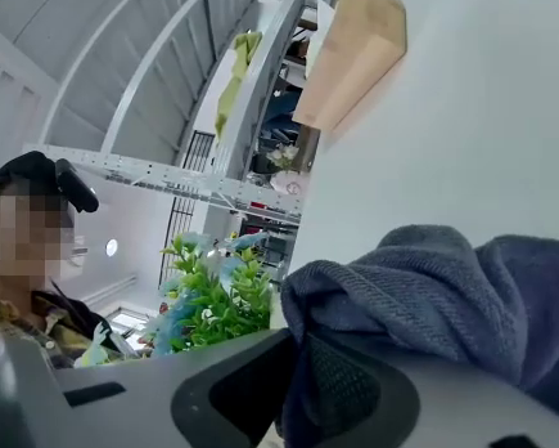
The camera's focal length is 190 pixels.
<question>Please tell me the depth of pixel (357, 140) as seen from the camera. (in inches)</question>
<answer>Estimated at 9.1in.</answer>
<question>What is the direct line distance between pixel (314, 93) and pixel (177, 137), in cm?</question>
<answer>It comes to 111.9cm.</answer>
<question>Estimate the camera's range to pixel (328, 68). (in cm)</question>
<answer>19.8cm.</answer>
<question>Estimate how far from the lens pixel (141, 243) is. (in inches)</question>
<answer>I'd say 223.4in.</answer>
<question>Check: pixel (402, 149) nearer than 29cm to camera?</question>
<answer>yes</answer>
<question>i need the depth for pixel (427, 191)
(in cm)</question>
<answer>Somewhere near 10.6cm.</answer>
